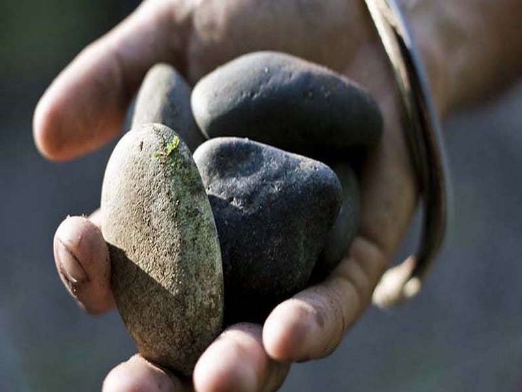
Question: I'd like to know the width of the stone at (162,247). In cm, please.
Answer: 3.5 cm or so.

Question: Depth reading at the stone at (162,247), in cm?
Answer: The depth is 41.2 cm.

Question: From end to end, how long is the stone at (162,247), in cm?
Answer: About 8.2 cm, I think.

